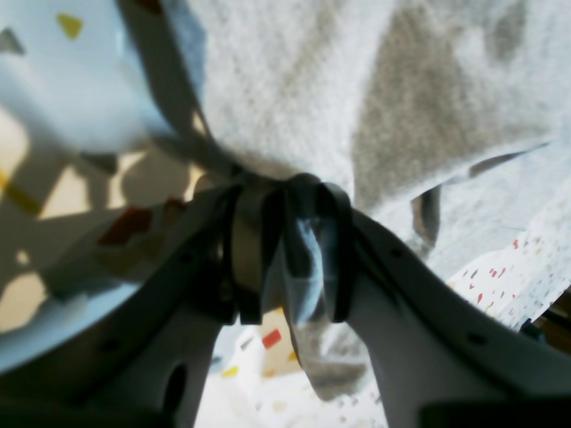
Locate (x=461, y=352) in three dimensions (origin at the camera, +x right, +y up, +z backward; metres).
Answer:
(0.028, -0.022, -0.052)

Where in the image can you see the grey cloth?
(324,90)

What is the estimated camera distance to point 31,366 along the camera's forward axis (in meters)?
0.051

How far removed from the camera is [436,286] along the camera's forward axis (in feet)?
0.218

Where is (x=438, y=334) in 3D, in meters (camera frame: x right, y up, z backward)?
(0.026, -0.021, -0.056)

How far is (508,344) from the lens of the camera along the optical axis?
0.053 metres

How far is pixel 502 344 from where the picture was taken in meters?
0.053

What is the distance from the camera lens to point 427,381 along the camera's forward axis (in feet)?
0.199

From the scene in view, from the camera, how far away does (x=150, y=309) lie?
0.064 meters

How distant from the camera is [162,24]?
0.095 m

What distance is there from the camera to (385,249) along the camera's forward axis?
79mm
